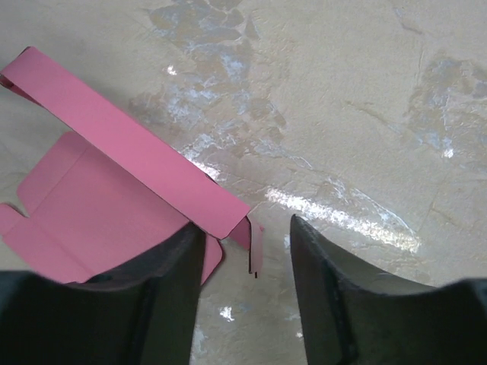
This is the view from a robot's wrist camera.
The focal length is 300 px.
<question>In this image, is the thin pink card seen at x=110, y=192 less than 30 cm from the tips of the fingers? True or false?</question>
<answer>true</answer>
